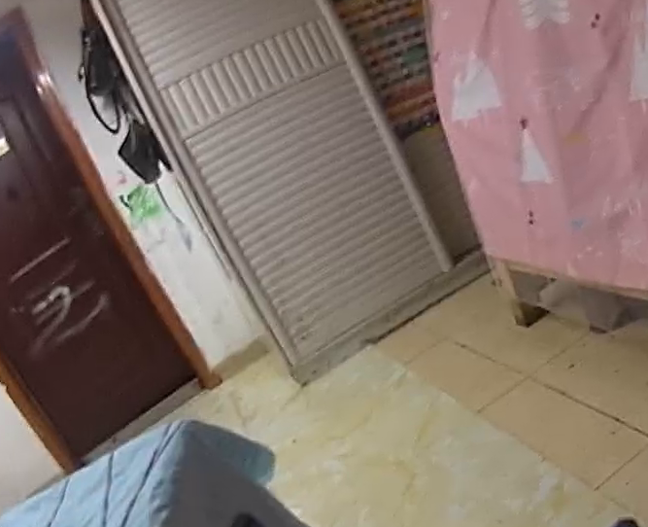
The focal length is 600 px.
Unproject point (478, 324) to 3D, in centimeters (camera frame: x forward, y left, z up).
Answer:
(202.1, -53.4, -20.5)

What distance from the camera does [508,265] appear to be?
172.7 cm

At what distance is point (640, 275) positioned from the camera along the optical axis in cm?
121.2

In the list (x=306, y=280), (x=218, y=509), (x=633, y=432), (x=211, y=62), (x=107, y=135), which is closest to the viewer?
(x=218, y=509)

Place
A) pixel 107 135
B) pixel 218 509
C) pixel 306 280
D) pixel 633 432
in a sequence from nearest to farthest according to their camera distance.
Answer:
pixel 218 509
pixel 633 432
pixel 306 280
pixel 107 135

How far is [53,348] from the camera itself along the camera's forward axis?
8.590ft

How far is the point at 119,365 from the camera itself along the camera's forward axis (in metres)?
2.721

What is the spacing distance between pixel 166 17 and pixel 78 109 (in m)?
0.732

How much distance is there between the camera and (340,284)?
2275mm

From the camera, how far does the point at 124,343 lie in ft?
8.935

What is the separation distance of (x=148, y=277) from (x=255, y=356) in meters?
0.640

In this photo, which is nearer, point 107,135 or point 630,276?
point 630,276

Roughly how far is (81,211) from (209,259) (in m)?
0.664

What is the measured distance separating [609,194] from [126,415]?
2.359 metres

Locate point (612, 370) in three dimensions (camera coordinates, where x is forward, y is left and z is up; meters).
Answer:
(1.410, -0.747, -0.263)

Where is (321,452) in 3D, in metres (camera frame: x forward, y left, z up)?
(1.761, 0.017, -0.569)

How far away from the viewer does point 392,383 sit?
6.370 feet

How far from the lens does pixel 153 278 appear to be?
8.706ft

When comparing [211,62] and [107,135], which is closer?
[211,62]

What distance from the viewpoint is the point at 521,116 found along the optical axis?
4.717 feet

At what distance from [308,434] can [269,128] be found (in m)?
1.075

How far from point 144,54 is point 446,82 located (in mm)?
1053

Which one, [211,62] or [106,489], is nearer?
[106,489]
